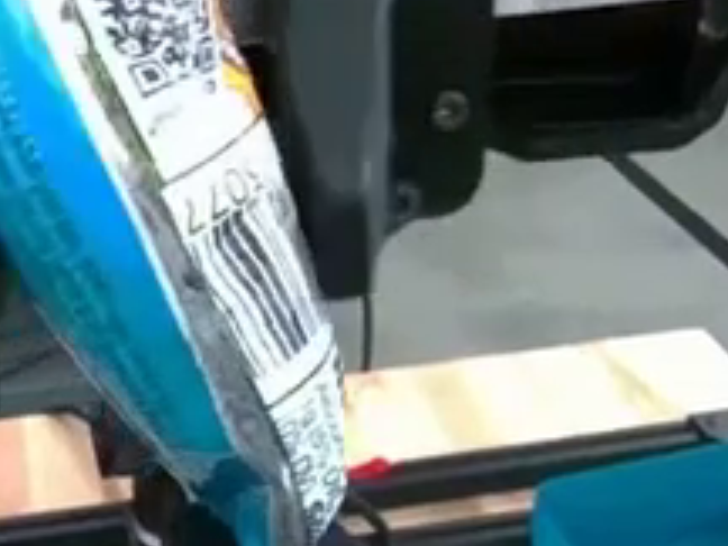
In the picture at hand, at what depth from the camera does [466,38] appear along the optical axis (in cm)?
15.7

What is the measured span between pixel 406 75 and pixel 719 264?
2.596 m

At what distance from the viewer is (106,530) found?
1.946ft

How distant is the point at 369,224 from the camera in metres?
0.101

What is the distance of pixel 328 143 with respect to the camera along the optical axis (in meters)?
0.102

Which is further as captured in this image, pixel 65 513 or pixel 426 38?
pixel 65 513

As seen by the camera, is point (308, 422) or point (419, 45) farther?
point (419, 45)

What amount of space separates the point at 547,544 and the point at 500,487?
0.303ft

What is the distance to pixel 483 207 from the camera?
2814 millimetres

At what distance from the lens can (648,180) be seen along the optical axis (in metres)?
2.998

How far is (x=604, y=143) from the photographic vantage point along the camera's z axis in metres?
0.187

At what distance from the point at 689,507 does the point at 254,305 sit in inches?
23.03

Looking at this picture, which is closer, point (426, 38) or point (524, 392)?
point (426, 38)

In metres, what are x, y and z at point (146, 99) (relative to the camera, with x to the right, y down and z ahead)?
(-0.017, -0.013, 0.085)

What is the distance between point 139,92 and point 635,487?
0.559 metres

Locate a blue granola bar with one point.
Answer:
(116, 123)

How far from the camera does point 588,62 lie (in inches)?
7.42

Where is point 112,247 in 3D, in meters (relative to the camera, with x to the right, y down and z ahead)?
(-0.019, -0.002, 0.083)
